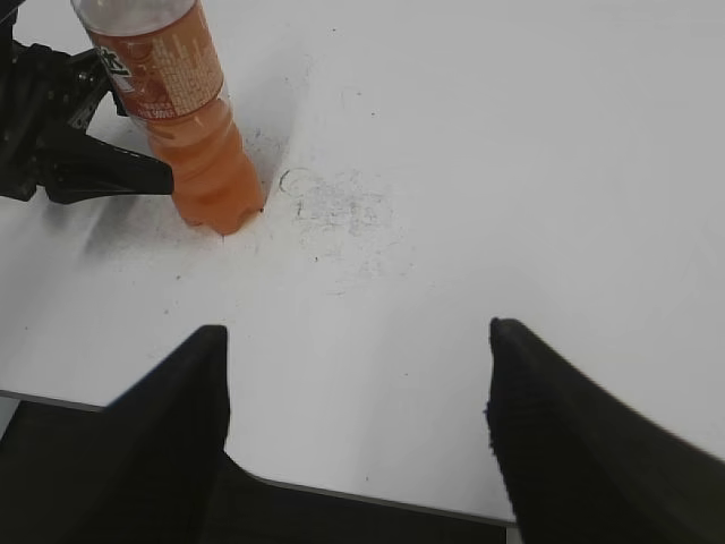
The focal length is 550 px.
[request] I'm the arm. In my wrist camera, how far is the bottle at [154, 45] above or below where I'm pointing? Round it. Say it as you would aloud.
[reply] up two inches
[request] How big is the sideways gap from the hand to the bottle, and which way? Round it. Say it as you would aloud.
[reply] left four inches
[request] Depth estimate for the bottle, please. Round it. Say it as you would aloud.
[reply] eleven inches
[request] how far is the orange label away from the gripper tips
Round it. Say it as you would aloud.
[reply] nine inches
